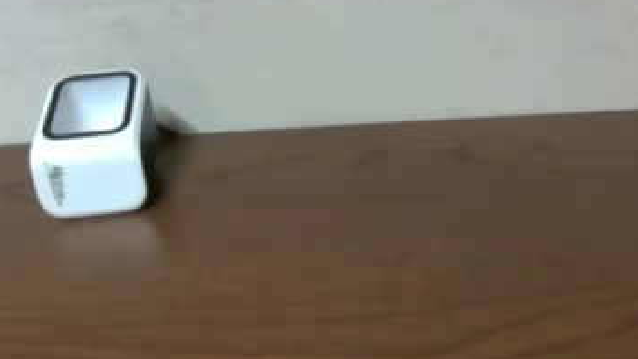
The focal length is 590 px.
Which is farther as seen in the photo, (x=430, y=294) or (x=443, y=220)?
(x=443, y=220)

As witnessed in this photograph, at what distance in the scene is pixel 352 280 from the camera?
39.2cm

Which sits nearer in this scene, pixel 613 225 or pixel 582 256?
pixel 582 256

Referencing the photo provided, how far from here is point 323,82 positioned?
591mm

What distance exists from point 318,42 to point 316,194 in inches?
6.42

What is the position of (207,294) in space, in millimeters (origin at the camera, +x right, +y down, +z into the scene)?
(-74, 77, 391)

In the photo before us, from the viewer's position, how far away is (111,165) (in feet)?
1.534

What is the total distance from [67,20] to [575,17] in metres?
0.481

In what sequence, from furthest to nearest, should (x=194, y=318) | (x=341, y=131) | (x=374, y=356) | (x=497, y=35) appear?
(x=341, y=131) → (x=497, y=35) → (x=194, y=318) → (x=374, y=356)

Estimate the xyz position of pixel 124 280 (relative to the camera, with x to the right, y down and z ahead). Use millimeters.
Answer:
(-136, 71, 413)

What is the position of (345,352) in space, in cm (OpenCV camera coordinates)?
(1.5, 10.0, 33.3)

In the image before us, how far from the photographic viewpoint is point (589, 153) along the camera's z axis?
52.3 cm

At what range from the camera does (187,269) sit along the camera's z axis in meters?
0.418

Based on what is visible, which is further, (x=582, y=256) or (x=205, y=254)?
(x=205, y=254)

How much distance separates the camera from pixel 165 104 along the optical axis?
24.11 inches

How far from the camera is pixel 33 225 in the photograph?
49.1 centimetres

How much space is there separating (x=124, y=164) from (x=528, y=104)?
391 millimetres

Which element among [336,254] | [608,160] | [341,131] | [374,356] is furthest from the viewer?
[341,131]

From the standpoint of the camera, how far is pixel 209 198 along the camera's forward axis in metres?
0.508

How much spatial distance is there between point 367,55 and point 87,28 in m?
0.269

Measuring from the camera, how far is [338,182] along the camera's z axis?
20.18 inches

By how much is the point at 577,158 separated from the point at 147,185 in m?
0.375

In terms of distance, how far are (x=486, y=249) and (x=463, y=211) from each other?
0.055 meters
